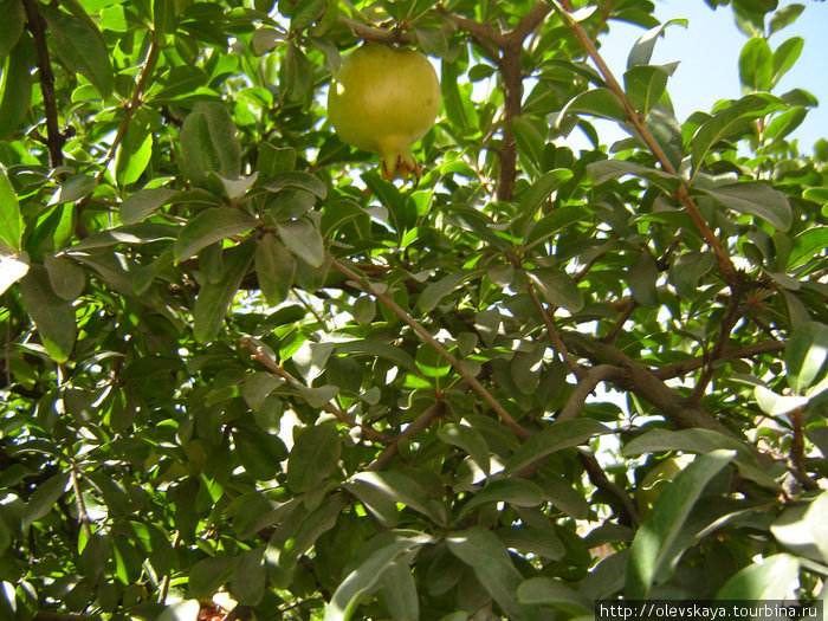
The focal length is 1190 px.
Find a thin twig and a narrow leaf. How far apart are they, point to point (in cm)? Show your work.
Thin twig: at (435, 347), depth ≈ 67.9 cm
Narrow leaf: at (668, 522), depth ≈ 49.1 cm
Difference in the image plane ≈ 11.4 cm
Depth difference = 67.9 - 49.1 = 18.8 cm
Distance = √(difference in the image plane² + depth difference²) = √(11.4² + 18.8²) = 22.0 cm
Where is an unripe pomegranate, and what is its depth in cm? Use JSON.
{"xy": [385, 103], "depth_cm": 82.2}
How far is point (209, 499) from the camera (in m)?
0.825
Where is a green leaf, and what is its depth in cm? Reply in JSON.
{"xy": [700, 447], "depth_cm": 55.2}
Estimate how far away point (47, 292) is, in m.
0.665
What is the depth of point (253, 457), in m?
0.796
